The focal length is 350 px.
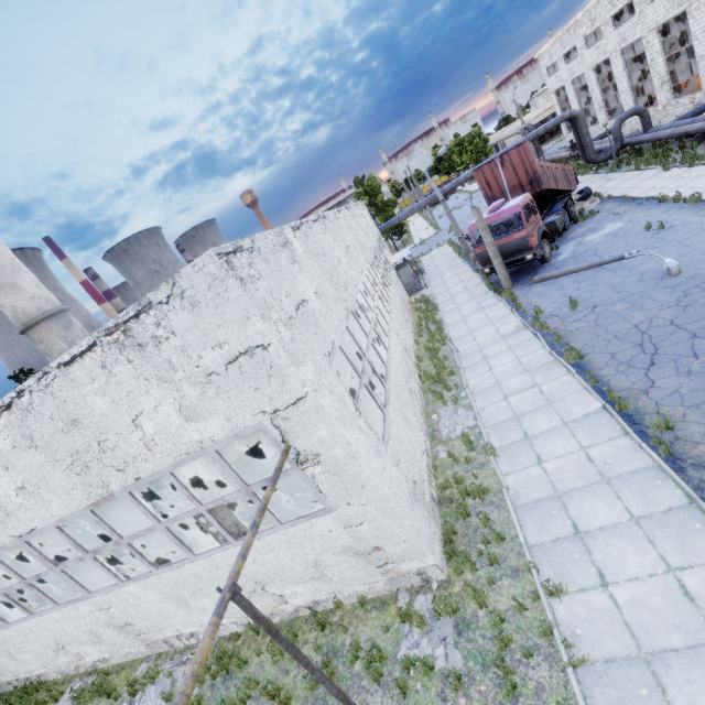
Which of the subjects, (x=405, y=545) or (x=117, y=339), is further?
(x=405, y=545)

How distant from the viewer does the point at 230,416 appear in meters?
6.43

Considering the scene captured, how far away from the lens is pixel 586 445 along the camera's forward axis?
27.8 ft

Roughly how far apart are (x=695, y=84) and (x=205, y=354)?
42291 millimetres

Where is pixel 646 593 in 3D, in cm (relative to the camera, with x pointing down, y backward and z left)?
(389, -569, -474)

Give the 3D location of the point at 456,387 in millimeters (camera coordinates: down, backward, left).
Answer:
(1318, -13391, -3954)

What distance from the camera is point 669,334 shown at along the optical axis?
10000 mm

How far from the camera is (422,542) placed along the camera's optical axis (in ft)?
23.8

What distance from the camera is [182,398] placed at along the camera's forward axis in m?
6.37

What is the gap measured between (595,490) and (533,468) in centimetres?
142

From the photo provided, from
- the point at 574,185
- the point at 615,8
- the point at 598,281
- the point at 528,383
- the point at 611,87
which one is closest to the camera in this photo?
the point at 528,383

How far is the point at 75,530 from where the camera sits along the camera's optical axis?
57.7ft

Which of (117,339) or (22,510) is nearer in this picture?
(117,339)

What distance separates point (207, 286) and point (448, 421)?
8.90 metres

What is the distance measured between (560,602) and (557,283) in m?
13.7

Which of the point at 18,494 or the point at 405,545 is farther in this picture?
the point at 18,494

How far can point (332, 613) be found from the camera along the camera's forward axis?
841cm

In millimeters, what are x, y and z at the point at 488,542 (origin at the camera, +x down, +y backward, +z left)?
(4167, -7730, -2983)

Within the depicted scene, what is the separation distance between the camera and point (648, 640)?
17.2 feet

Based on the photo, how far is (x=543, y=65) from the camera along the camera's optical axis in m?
40.7

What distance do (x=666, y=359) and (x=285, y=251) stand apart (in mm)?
10197

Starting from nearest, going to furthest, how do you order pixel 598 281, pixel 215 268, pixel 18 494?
pixel 215 268
pixel 18 494
pixel 598 281

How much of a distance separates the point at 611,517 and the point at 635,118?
39.5 m
